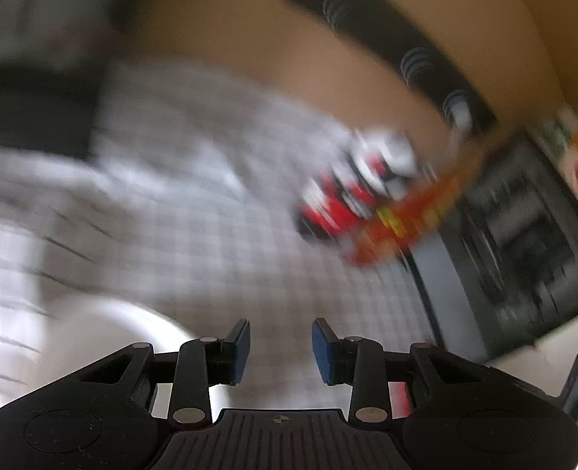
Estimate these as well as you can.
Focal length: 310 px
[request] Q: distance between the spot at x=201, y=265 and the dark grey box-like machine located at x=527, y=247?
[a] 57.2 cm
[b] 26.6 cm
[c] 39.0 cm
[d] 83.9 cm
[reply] [a]
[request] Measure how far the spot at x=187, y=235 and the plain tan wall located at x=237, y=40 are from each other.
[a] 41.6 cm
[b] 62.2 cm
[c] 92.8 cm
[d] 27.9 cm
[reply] [d]
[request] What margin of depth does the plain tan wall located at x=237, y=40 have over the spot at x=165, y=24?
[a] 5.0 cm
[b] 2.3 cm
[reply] [a]
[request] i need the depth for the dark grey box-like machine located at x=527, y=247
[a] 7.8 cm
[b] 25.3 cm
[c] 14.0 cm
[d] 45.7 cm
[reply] [d]
